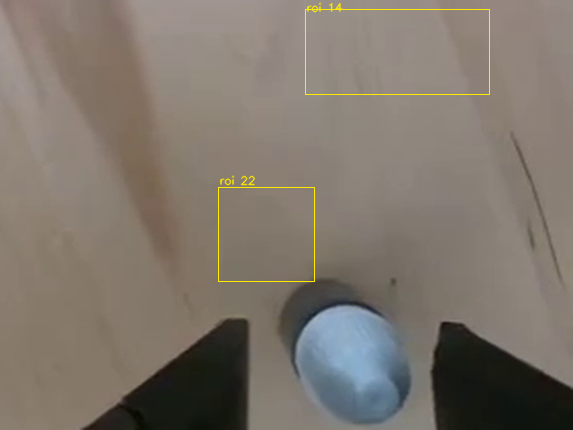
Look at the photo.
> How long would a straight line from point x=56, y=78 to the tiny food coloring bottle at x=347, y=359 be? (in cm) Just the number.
8.5
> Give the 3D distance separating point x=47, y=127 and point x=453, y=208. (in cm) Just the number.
9.0
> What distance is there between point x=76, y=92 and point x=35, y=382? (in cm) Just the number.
6.2
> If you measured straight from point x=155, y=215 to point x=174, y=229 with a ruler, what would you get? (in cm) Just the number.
0.5
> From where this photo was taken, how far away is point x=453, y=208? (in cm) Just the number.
15.1
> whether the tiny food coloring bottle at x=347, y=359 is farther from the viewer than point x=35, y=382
No
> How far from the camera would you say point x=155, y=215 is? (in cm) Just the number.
14.2
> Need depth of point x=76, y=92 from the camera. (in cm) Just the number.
13.9
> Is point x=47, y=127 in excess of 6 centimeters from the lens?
Yes
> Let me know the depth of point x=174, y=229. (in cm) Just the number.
14.2
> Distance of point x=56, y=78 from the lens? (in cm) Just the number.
13.8
